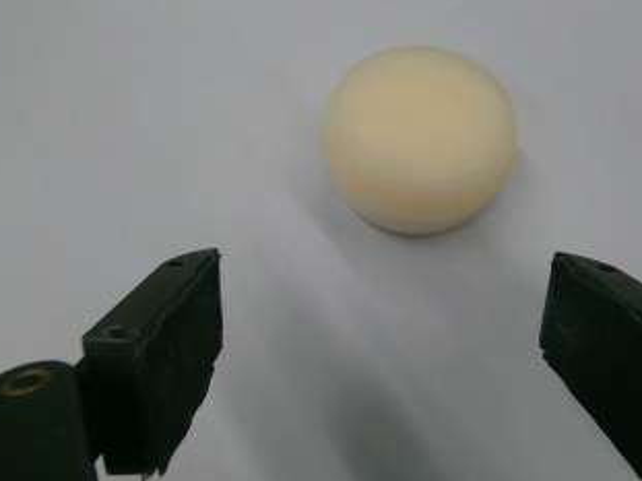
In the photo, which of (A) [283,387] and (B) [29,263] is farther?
(B) [29,263]

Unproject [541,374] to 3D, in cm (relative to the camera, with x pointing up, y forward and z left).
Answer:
(-4.3, 14.1, -7.1)

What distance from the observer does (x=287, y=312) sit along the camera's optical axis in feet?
0.501

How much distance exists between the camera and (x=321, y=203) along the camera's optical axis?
0.170 meters

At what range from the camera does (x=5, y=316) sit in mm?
157

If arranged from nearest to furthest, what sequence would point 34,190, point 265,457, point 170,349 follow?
point 170,349, point 265,457, point 34,190

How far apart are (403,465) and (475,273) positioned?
68 millimetres

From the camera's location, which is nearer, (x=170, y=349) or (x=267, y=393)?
(x=170, y=349)

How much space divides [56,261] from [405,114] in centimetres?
13.4

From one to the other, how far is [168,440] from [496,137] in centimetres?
12.7

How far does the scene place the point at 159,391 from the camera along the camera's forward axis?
6.9cm

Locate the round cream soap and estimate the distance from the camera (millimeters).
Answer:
[422,139], 143 millimeters

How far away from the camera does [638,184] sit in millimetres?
170

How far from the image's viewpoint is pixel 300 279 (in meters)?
0.158

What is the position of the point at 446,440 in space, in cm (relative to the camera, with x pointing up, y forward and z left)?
(-6.1, 13.4, -3.8)

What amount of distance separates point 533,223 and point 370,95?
77mm

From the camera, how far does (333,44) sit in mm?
206

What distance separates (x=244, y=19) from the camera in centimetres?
21.5
